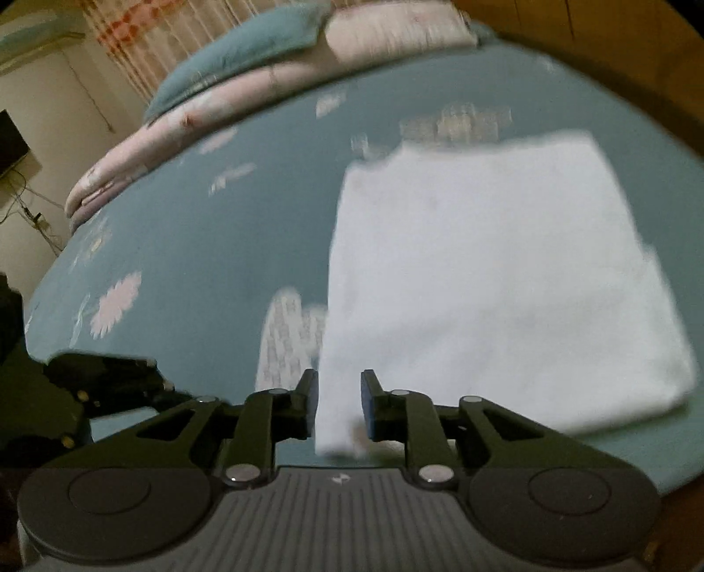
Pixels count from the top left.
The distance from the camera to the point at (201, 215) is 50.2cm.
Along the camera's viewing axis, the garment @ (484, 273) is 19.6cm out.
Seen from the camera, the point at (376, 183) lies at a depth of 30.9cm.
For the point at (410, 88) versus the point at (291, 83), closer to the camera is the point at (410, 88).
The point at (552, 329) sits 16.0cm from the camera.
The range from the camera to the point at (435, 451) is 6.6cm.
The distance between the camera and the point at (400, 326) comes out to 20.5cm.
